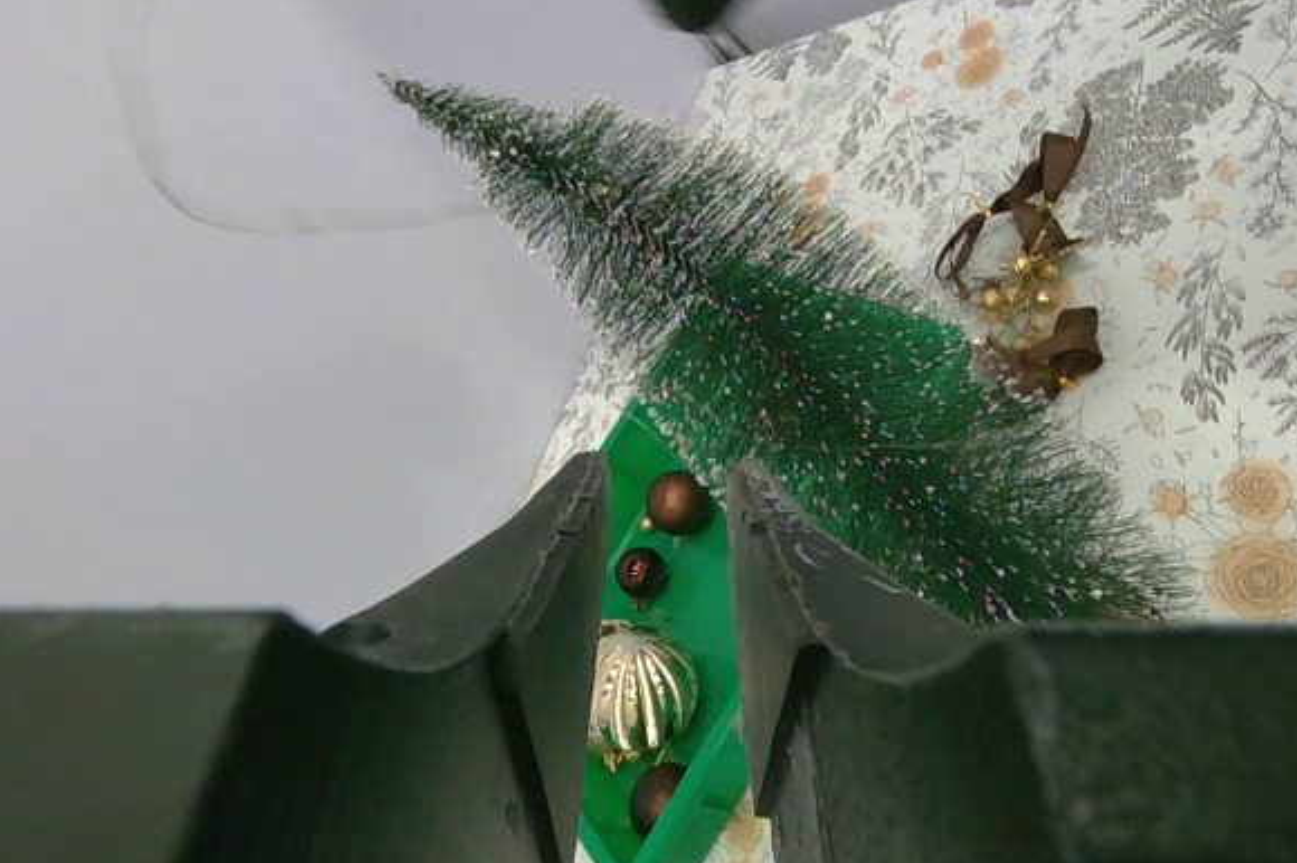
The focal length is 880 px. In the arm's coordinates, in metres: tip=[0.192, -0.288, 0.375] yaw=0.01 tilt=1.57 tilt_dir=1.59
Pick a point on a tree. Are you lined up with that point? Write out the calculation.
Tree: pixel (779, 345)
Going straight down, the gripper lands at: (1235, 835)
Gap right in the image ≈ -0.028 m
Gap up in the image ≈ 0.103 m
Image right, in the arm's axes = (cos(yaw), sin(yaw)) = (cos(0.01), sin(0.01)) = (1.000, 0.010)
Image up, in the arm's axes = (-sin(yaw), cos(yaw)) = (-0.010, 1.000)
Move = gap right × image right + gap up × image up = -0.028 × (1.000, 0.010) + 0.103 × (-0.010, 1.000) = (-0.029, 0.103) m
Goal = tip + move = (0.192, -0.288) + (-0.029, 0.103) = (0.163, -0.185) m
Distance to move = √((-0.029)² + 0.103²) = 0.107 m
Lined up (within 0.02 m)? 0.107 ≥ 0.02, so no
